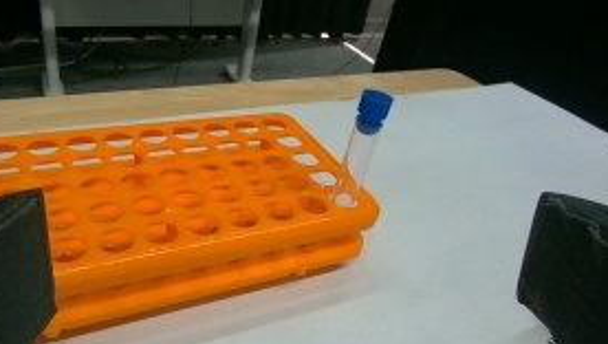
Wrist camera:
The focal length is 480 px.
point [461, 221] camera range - 39 cm
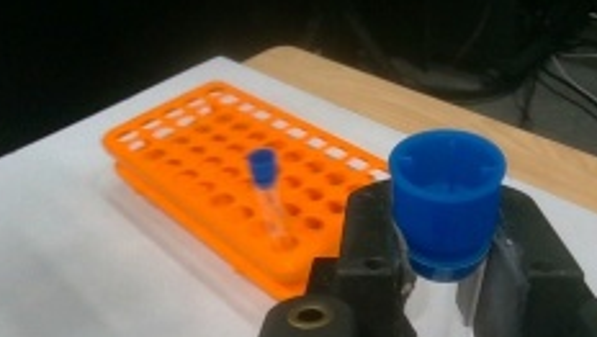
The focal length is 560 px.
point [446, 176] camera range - 7 cm
